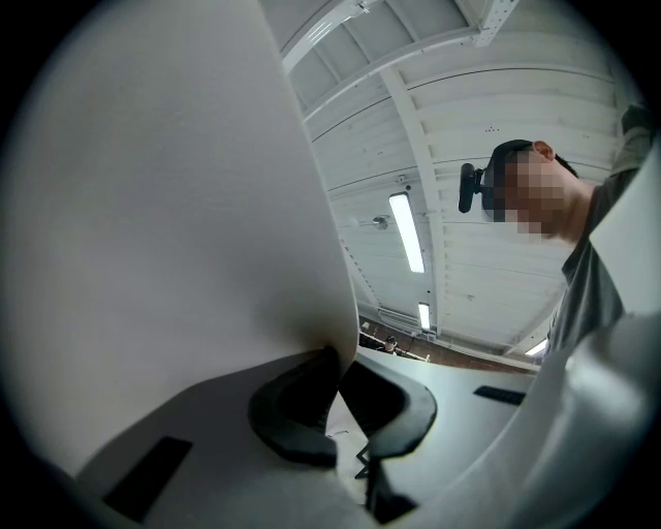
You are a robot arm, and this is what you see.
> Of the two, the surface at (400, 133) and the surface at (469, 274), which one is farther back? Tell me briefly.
Farther: the surface at (469, 274)
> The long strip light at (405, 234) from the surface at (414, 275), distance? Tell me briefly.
roughly 1.04 metres
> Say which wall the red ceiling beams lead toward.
The ceiling beams are white, not red.
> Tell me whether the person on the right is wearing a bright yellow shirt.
No, it's dark grey.
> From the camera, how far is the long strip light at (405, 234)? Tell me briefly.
1.52 metres.
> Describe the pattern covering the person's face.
Pixelated square blocks
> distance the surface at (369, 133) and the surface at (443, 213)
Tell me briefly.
approx 1.09 metres
